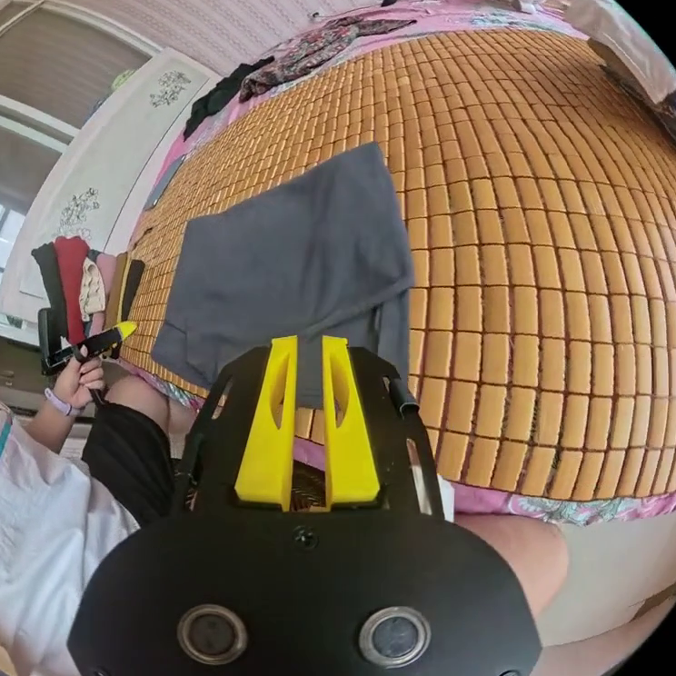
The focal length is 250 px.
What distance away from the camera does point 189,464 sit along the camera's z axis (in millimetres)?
58

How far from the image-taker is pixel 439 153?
0.20 meters

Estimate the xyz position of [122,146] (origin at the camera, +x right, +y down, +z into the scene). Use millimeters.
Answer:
(-845, -792, 605)

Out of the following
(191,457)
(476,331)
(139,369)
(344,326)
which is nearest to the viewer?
(191,457)

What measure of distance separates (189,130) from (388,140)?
1.11 metres

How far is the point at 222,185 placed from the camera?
392 mm

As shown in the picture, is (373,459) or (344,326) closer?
(373,459)

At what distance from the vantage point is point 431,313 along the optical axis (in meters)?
0.17

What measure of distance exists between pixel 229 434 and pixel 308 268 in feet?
0.62

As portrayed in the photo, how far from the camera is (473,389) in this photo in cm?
14.8

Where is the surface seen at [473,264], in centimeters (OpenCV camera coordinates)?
(9.8, -5.1, 16.5)

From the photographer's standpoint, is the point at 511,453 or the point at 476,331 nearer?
the point at 511,453

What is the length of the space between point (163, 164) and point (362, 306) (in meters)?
1.19

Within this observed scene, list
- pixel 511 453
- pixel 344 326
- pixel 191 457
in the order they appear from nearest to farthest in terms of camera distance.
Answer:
pixel 191 457 → pixel 511 453 → pixel 344 326

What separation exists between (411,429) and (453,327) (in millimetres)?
112

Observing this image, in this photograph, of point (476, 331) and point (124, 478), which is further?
point (124, 478)

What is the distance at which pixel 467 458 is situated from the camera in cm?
14.0

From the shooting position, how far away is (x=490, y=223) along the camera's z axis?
0.536 ft

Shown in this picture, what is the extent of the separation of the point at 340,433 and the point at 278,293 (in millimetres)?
195

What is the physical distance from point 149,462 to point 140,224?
84.9 cm

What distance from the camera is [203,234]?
340mm

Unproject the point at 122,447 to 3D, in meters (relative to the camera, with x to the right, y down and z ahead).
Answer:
(-0.301, 0.158, 0.255)

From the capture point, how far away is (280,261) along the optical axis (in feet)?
0.83
